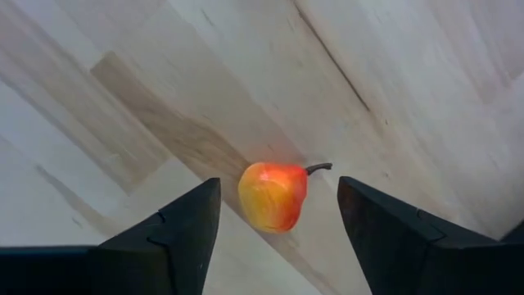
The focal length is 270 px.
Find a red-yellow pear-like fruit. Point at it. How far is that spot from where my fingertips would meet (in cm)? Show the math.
Where the fingertips would meet: pixel (285, 192), depth ≈ 10.9 cm
Red-yellow pear-like fruit: pixel (273, 183), depth ≈ 10.5 cm
Forward = object depth − fingertip depth = 10.5 − 10.9 = -0.4 cm
Right of the fingertips ≈ -0.5 cm
Down from the fingertips ≈ -0.4 cm
Total distance = √(forward² + right² + down²) = √((-0.4)² + (-0.5)² + (-0.4)²) = 0.8 cm
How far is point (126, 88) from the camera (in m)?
0.11
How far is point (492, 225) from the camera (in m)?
0.16
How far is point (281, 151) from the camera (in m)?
0.13
